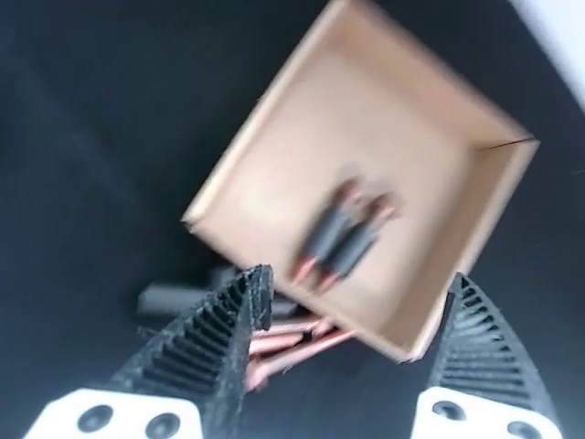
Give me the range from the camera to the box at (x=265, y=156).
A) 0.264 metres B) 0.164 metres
A)

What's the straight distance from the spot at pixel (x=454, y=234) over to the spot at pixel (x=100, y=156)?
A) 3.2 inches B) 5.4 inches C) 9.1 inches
C)

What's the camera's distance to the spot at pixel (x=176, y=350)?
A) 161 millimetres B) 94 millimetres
B)

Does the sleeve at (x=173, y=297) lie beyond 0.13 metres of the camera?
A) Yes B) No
A)

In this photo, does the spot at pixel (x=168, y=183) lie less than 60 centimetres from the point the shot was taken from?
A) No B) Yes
B)

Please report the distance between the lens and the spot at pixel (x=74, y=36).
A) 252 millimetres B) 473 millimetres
A)

